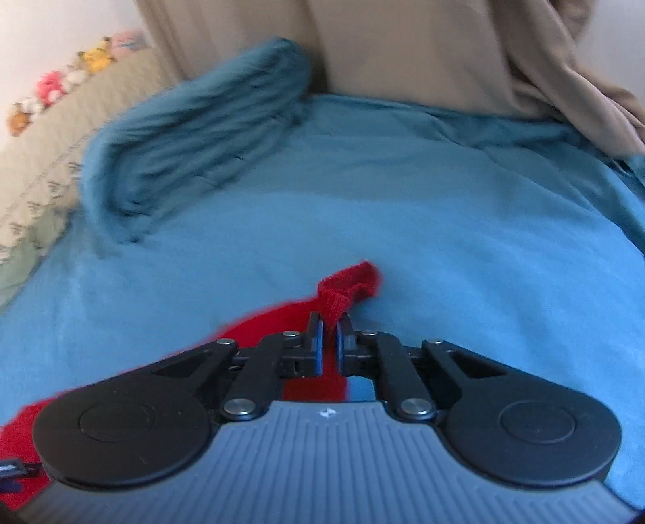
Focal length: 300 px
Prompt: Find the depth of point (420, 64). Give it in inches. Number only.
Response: 12.7

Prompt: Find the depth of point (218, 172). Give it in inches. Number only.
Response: 16.6

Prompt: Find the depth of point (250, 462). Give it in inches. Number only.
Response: 1.7

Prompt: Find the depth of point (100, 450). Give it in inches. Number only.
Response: 1.4

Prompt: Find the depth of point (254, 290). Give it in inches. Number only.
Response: 8.9

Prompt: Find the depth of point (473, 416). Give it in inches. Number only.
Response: 2.1

